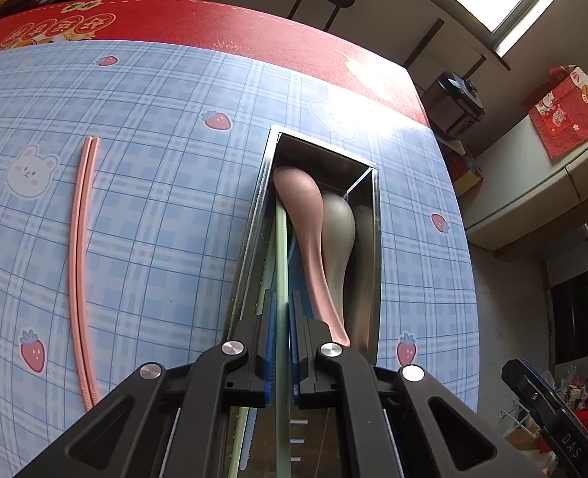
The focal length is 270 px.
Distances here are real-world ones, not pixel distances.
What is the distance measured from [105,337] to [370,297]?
0.177 metres

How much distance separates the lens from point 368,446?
0.043 meters

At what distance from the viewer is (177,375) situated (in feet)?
0.230

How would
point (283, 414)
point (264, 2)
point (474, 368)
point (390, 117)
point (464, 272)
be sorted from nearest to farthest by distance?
point (283, 414) < point (474, 368) < point (464, 272) < point (390, 117) < point (264, 2)

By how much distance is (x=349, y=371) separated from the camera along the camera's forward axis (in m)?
0.069

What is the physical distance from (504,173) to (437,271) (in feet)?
4.880

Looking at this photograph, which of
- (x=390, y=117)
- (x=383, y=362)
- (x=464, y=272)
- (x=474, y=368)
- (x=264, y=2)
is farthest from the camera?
(x=264, y=2)

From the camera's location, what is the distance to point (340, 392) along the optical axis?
0.063 meters

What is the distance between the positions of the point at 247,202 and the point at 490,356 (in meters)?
1.888

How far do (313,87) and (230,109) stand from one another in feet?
0.414

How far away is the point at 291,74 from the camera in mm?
296

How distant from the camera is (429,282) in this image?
24.6 cm

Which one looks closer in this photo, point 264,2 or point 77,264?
point 77,264

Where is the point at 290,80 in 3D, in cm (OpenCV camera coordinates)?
(-0.3, -19.5, 29.0)

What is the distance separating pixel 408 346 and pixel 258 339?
17.9 cm

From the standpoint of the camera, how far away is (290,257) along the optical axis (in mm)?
183

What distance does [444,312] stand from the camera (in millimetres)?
239

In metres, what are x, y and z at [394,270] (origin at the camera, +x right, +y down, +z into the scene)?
(0.094, 0.029, 0.234)

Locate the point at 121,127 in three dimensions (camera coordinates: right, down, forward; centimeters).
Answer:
(-15.4, -9.9, 18.8)

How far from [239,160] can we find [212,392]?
19.4 cm

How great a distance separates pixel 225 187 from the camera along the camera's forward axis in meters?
0.204

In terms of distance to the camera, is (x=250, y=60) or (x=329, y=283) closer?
(x=329, y=283)

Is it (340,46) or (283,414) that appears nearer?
(283,414)
